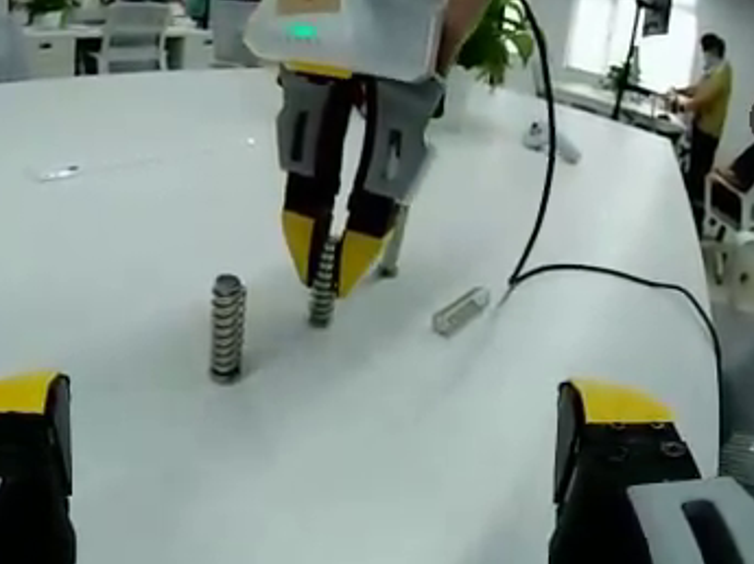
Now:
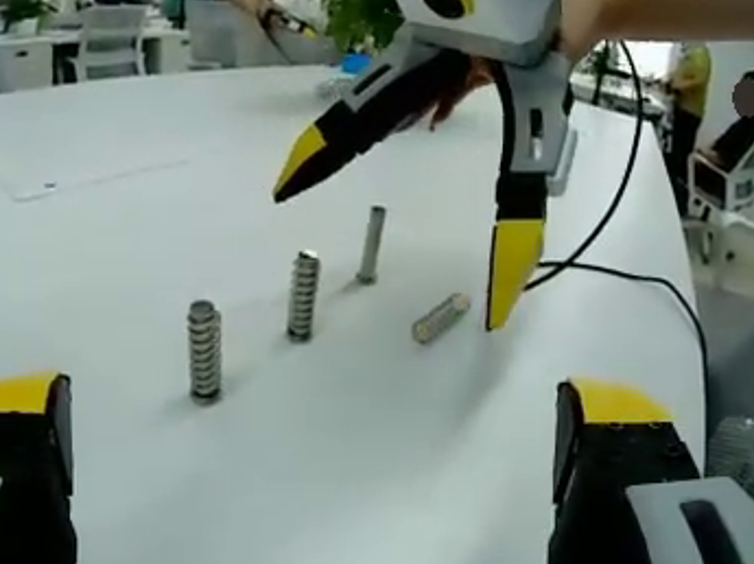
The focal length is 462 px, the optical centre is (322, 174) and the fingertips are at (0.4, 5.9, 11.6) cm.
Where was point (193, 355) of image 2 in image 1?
[215, 330]
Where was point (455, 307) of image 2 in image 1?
[476, 301]
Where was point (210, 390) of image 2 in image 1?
[230, 368]
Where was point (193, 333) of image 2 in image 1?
[217, 307]
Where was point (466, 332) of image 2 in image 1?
[485, 327]
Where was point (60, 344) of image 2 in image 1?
[74, 323]
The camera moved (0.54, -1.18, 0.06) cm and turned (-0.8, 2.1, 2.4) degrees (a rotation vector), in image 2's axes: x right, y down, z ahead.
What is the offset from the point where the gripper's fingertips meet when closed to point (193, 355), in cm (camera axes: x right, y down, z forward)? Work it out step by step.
Same point in image 1: (215, 330)
Lens distortion: too large to triangulate
Depth: about 19.8 cm
Right of the camera: about -6.0 cm
Down from the camera: about 8.4 cm
From the fingertips = (right, down, depth) - fingertips = (-6.0, 8.4, 19.8) - (0.4, 5.9, 11.6) = (-6.4, 2.5, 8.2) cm
Would closing now pinch that exact spot? no
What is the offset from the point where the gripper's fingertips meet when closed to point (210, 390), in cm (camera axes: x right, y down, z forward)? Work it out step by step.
Same point in image 1: (230, 368)
Lens distortion: too large to triangulate
Depth: about 20.6 cm
Right of the camera: about -5.5 cm
Down from the camera: about 10.7 cm
From the fingertips = (right, down, depth) - fingertips = (-5.5, 10.7, 20.6) - (0.4, 5.9, 11.6) = (-5.9, 4.8, 9.0) cm
Would closing now pinch that exact spot? no
